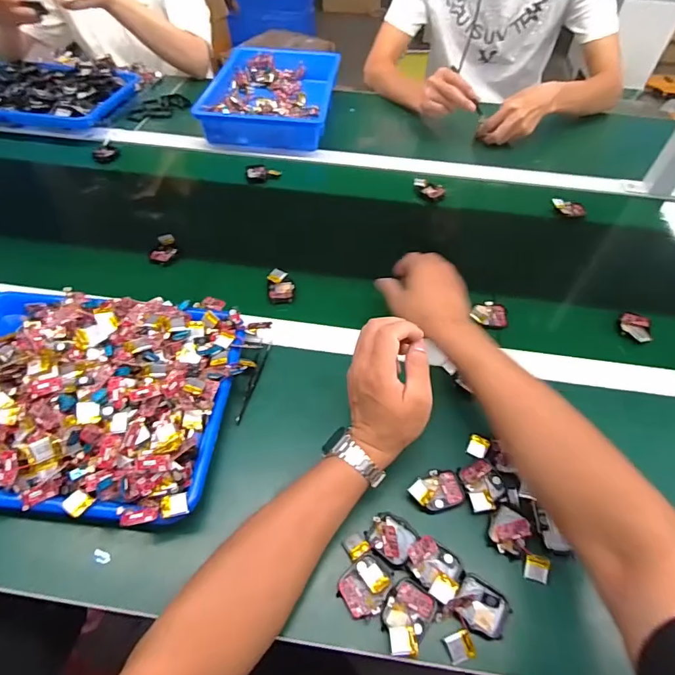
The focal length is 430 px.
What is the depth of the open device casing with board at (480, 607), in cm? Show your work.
Opposite edges: (456, 595), (506, 621)
Actual size ≈ 4.9 cm
Size in pixels = sqrt((506 - 456)^2 + (621 - 595)^2) = 56 px
Distance = focal length * actual size / size in pixels = 430 * 4.9 / 56 = 37.6 cm
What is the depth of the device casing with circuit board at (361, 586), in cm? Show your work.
Opposite edges: (388, 568), (349, 612)
Actual size ≈ 5.3 cm
Size in pixels = sqrt((388 - 349)^2 + (612 - 568)^2) = 59 px
Distance = focal length * actual size / size in pixels = 430 * 5.3 / 59 = 38.6 cm
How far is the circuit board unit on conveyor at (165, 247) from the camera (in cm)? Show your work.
Opposite edges: (163, 234), (163, 265)
Actual size ≈ 4.6 cm
Size in pixels = 265 - 234 = 31 px
Distance = focal length * actual size / size in pixels = 430 * 4.6 / 31 = 63.8 cm
